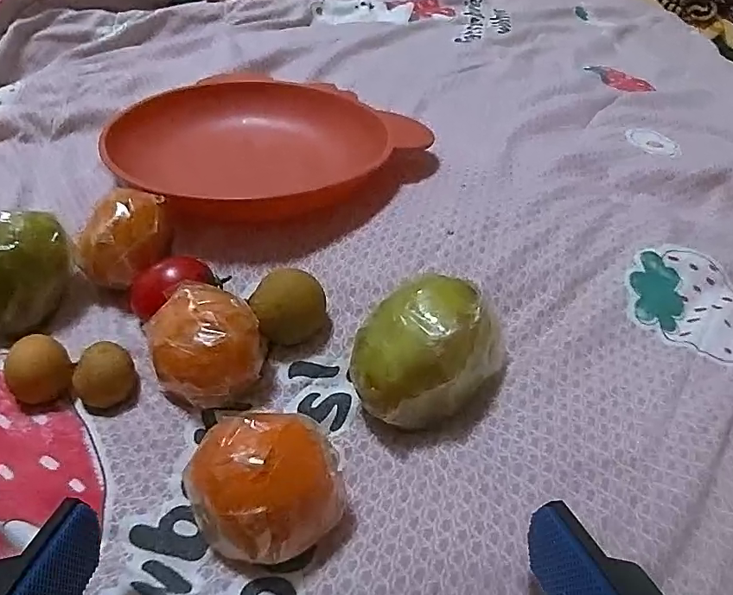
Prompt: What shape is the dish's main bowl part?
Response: It is oval with a shallow hollow.

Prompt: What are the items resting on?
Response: A pale pinkish-purple printed cloth

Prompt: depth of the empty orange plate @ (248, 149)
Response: About 0.270 m from the camera.

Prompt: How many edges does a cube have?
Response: A cube has twelve edges.

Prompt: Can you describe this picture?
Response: Several round fruits, some wrapped in clear plastic, lie near an empty orange-red dish, with two blue gripper fingers at the bottom edge.

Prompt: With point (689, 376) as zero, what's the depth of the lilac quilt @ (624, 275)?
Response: The lilac quilt @ (624, 275) is 0.034 m farther back.

